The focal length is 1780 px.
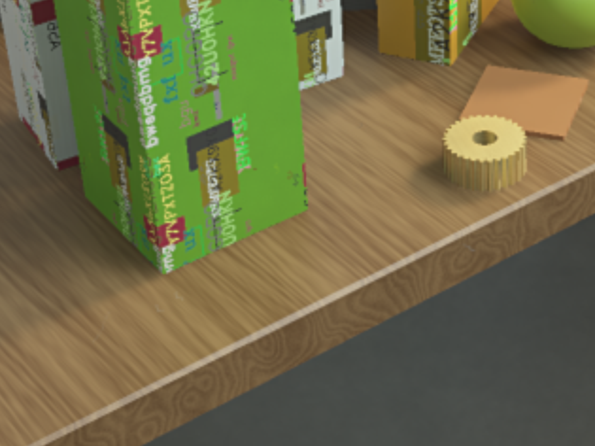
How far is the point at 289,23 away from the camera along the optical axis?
768mm

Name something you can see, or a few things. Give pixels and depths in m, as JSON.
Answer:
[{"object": "gear", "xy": [484, 152], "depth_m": 0.830}]

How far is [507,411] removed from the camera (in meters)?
1.768

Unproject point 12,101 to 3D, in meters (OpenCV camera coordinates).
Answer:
(-0.149, -0.064, 0.923)

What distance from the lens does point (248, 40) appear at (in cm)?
75.9

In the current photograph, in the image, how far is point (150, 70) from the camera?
29.01 inches

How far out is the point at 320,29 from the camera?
898 mm

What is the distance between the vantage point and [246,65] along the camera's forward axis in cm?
76.5

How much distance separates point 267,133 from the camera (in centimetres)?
79.2

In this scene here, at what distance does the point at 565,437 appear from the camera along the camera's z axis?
1735 millimetres
